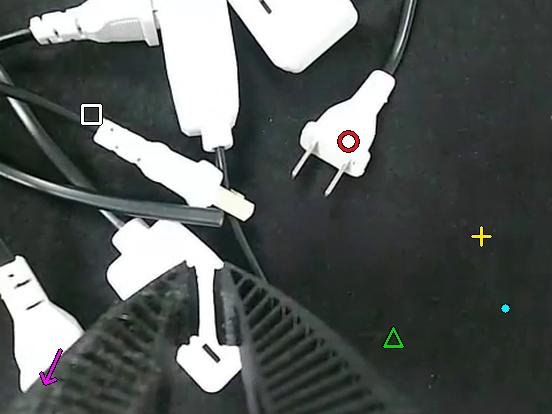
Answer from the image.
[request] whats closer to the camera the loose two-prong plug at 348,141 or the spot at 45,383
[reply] spot at 45,383
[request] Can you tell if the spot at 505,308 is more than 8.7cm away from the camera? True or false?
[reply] True
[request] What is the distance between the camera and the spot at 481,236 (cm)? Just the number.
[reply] 19.3
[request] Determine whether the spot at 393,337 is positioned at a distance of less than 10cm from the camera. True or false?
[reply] False
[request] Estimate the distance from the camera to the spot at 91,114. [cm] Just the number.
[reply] 17.5
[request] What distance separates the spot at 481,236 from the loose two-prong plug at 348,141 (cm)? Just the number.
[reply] 6.2
